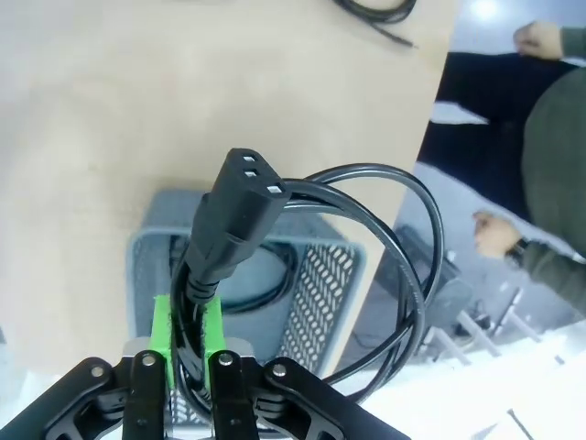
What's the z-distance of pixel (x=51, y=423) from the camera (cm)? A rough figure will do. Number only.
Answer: 6
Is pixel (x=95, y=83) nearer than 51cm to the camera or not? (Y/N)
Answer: Y
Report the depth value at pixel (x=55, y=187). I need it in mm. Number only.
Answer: 339
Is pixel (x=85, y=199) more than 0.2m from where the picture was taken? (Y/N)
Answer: Y
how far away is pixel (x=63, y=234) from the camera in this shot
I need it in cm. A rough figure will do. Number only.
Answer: 37
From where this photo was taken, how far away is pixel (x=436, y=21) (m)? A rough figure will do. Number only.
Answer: 0.29
